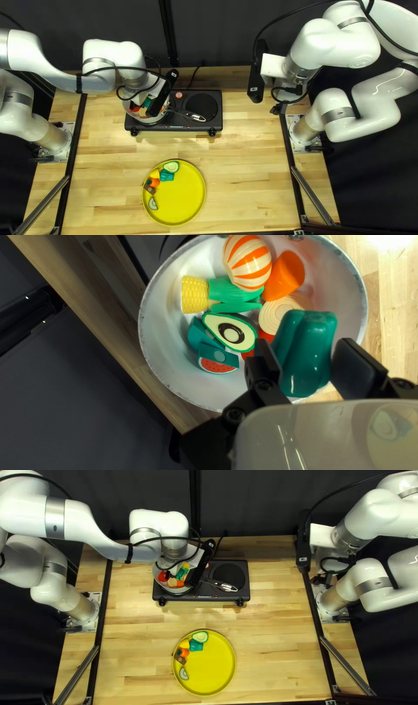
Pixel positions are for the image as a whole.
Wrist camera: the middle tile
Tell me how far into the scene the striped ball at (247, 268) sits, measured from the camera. 197 mm
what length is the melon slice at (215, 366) 50 mm
